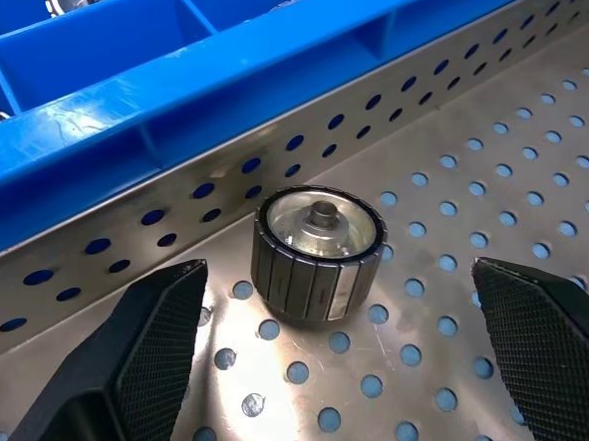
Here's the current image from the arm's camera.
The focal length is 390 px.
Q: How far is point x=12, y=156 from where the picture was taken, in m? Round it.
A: 0.07 m from the camera.
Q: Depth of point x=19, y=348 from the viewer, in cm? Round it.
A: That's 11 cm.
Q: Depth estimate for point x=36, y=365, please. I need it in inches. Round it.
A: Maybe 4 in.
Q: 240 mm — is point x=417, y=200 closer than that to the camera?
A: Yes.
